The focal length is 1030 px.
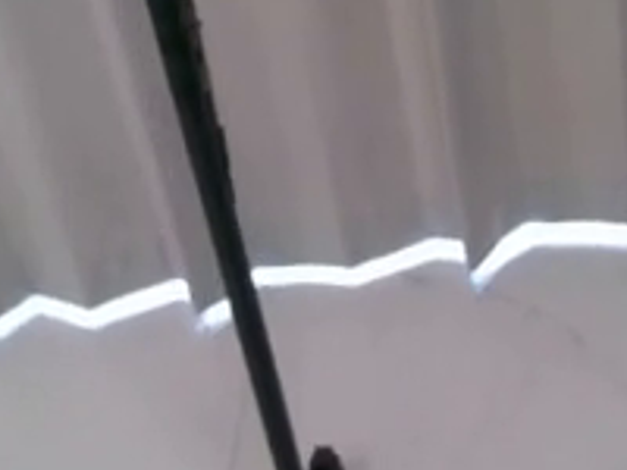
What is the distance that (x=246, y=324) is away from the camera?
2.696 feet

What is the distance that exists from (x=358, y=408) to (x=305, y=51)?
0.47 m

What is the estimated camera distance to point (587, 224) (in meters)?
1.47

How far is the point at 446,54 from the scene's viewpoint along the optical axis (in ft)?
4.38

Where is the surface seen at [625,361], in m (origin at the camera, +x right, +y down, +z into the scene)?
(0.379, 0.155, 1.251)

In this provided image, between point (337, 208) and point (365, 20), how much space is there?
0.899 ft

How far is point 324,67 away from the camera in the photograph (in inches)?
53.55

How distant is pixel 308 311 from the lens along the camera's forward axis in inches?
56.98

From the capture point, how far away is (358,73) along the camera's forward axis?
1365mm

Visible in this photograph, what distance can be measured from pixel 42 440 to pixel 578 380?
0.67 m

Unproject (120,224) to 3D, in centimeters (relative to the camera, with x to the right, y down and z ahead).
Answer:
(-27.7, -1.5, 146.6)

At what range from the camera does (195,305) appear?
1471 millimetres

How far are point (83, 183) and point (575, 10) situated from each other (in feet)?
2.32

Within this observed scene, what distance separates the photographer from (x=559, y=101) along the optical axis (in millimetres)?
1389

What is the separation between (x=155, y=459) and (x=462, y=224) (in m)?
0.53

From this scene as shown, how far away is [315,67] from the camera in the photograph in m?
1.36

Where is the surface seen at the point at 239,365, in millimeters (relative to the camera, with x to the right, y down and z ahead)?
(-99, 176, 1372)

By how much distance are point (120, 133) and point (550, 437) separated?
0.68 m
